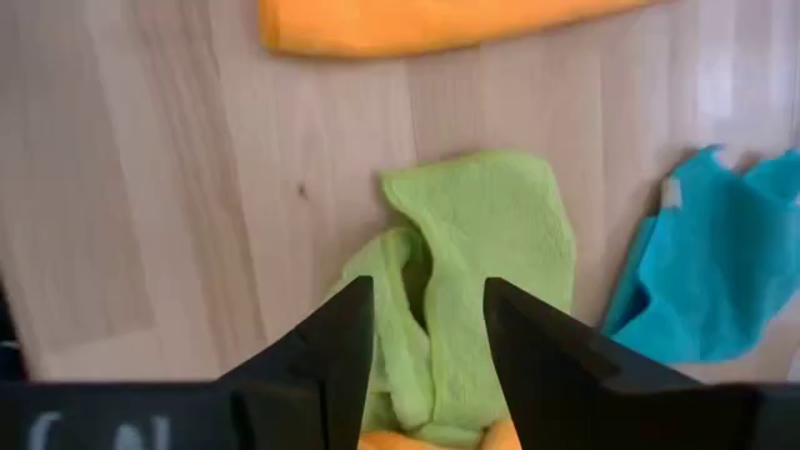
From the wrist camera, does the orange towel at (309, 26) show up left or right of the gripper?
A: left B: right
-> A
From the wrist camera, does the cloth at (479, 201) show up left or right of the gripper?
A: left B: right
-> B
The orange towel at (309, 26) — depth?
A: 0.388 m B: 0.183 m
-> B
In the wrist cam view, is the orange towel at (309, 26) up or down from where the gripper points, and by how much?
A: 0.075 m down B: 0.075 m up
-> B
